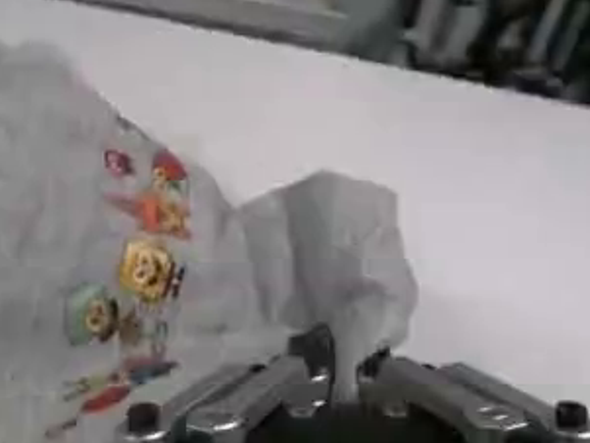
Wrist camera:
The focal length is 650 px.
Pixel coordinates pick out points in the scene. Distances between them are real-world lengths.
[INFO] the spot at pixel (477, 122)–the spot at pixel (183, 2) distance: 502 millimetres
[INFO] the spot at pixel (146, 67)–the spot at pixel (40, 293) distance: 247 millimetres
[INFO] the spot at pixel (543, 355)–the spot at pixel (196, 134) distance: 221 millimetres
